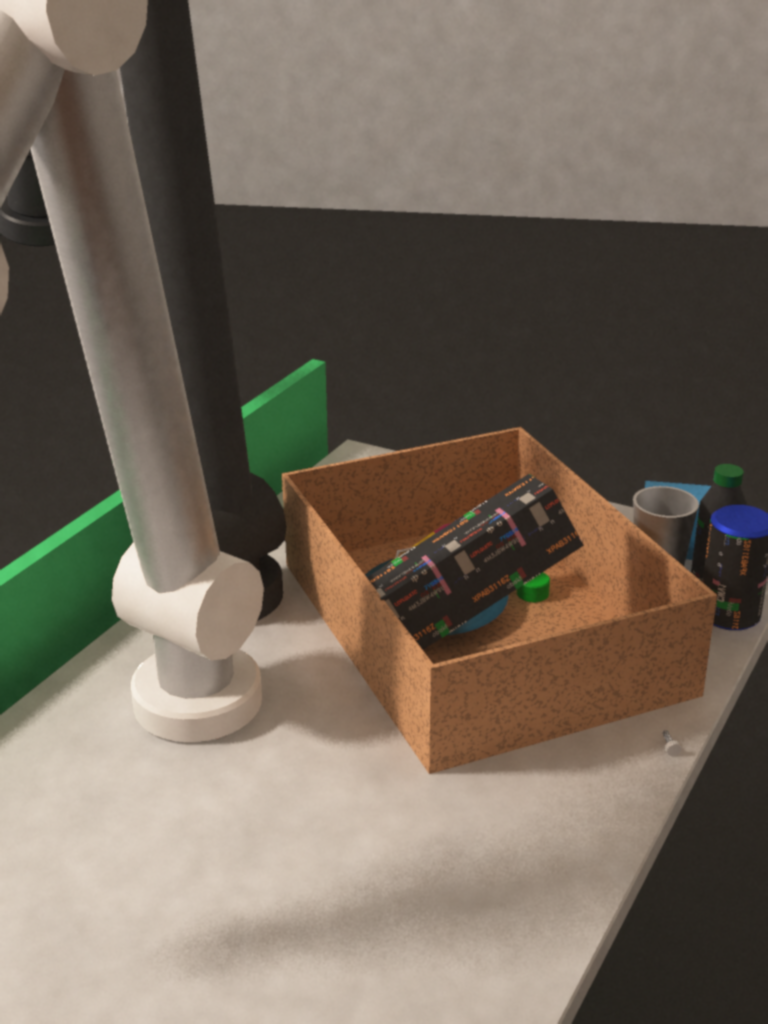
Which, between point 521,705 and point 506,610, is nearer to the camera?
point 521,705

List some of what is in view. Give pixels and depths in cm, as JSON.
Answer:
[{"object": "cylinder", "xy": [535, 589], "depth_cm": 149.1}, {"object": "bolt", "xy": [671, 744], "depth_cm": 127.1}]

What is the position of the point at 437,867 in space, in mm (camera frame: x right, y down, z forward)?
(45, 301, 1152)

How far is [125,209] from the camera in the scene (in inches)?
40.41

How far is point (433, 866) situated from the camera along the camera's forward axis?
45.41 inches

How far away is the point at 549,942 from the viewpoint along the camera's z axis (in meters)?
1.08

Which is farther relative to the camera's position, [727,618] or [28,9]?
[727,618]

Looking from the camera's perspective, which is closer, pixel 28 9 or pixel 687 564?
pixel 28 9

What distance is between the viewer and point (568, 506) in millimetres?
1536

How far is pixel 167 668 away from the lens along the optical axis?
4.235ft

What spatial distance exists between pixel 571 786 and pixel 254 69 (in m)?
4.01

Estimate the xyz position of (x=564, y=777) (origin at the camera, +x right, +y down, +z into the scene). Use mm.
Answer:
(166, 244, 1252)

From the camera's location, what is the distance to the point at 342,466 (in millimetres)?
1541

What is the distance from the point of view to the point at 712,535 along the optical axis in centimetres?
142.4

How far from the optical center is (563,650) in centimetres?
125.2

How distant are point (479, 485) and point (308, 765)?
486 millimetres

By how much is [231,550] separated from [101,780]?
288mm

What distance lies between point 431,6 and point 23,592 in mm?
3686
